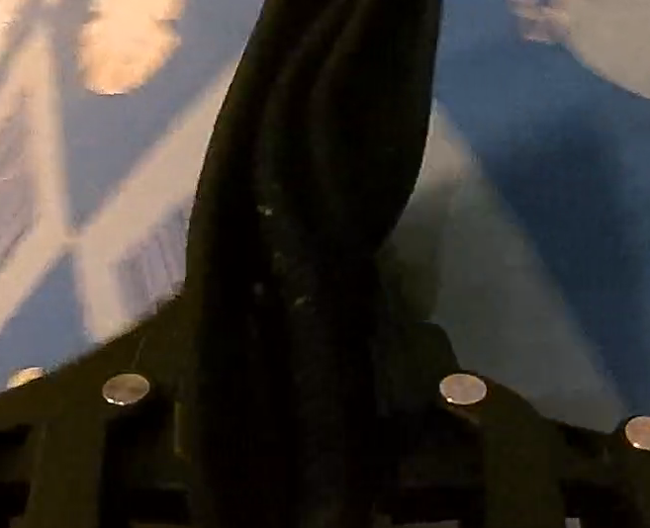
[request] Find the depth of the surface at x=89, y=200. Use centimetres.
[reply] About 36.3 cm.
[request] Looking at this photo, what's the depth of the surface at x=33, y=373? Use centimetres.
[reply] About 37.8 cm.
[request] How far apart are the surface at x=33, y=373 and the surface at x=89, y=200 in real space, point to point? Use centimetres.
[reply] About 12.8 cm.
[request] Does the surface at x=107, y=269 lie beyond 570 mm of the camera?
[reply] No.
